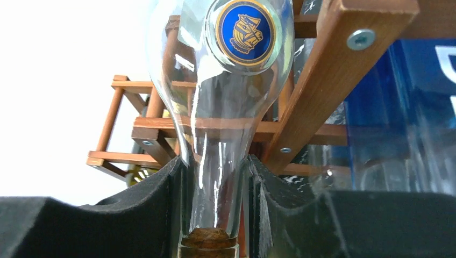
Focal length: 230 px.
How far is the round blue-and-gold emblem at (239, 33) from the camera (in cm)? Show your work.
True span ≈ 2.9 cm
Edge pixels: (215, 33), (275, 33)
Apparent span = 275 - 215 = 60 px
Depth = focal length · true span / apparent span = 230 · 2.9 / 60 = 11.1 cm
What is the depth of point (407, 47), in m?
0.102
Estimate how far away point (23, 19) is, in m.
0.376
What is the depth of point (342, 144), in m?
0.161
